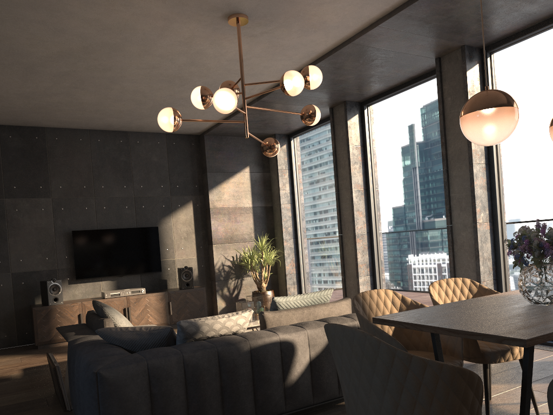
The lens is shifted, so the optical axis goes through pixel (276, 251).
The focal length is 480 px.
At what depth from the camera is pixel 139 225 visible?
7.46m

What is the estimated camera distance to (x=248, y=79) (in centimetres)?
550

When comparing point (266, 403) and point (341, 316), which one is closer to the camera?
point (266, 403)

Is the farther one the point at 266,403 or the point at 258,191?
the point at 258,191

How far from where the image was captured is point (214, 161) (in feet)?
25.9

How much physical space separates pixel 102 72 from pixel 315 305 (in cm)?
341

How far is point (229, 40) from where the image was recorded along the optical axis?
4421 millimetres

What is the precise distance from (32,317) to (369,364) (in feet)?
19.4

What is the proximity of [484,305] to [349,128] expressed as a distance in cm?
455

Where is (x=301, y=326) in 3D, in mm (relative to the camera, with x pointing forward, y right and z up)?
(3185, 168, -503)

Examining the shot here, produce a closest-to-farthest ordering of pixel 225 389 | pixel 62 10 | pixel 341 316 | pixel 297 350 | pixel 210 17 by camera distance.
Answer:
pixel 225 389
pixel 297 350
pixel 341 316
pixel 62 10
pixel 210 17

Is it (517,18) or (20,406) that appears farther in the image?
(517,18)

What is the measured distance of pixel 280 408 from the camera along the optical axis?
298 cm

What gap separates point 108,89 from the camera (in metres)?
5.47

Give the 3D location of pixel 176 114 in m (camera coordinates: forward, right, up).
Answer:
(3.69, -0.77, 1.05)

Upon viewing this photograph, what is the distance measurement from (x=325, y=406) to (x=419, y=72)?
4.10m

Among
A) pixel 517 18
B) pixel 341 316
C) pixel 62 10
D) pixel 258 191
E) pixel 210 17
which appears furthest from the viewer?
pixel 258 191

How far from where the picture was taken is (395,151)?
20.2 feet

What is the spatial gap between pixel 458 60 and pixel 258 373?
392cm

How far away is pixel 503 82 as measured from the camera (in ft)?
15.8

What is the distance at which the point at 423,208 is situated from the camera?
583 centimetres

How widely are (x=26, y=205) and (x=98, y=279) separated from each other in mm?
1426

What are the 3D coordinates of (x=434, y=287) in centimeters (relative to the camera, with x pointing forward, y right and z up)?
(309, 102, -24)
